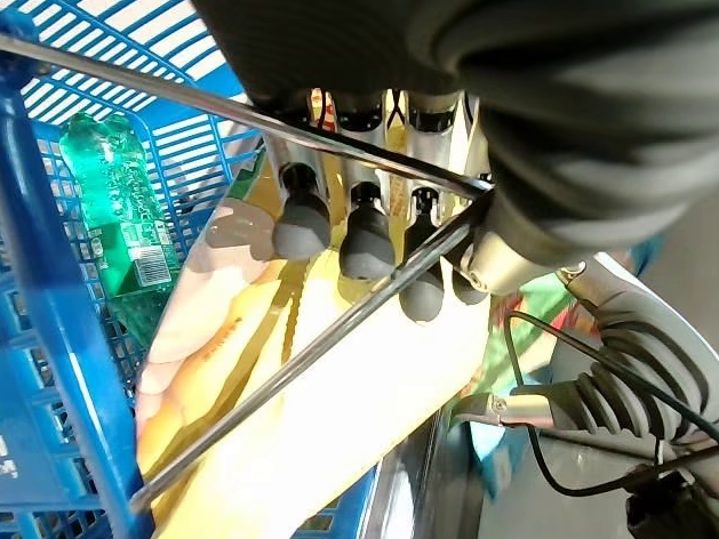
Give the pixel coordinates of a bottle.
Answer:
(116, 208)

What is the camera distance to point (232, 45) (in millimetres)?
71

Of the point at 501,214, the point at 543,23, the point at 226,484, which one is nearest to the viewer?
the point at 543,23

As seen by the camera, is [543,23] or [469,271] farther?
[469,271]

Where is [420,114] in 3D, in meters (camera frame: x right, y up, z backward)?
(0.016, 0.042, -0.099)

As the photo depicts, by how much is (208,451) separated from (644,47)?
146 millimetres

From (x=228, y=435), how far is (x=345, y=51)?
0.117 m

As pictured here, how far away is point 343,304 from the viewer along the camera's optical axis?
0.152m

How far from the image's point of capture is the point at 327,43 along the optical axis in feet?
0.216

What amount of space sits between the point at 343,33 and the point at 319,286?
92 mm

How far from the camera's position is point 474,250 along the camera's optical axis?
0.095m

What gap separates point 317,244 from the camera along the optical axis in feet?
0.343

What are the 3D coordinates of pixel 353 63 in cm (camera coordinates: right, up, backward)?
(-0.1, 3.8, -6.9)

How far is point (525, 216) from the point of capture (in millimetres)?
68

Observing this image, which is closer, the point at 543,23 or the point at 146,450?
the point at 543,23

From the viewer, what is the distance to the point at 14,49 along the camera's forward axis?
103 mm

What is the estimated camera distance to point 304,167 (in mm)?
107

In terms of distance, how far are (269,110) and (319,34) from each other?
0.110ft
